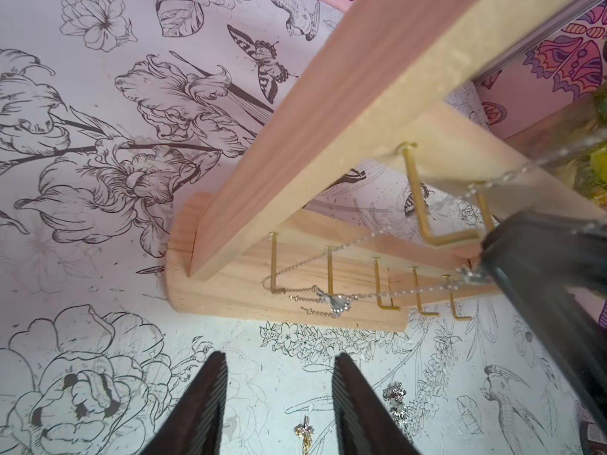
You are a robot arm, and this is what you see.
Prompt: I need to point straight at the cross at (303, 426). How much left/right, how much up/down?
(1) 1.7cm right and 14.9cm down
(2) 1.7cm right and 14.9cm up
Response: 1

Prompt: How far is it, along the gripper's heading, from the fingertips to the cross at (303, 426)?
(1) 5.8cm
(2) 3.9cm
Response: 1

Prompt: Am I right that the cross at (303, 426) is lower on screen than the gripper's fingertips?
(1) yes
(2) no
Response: 1

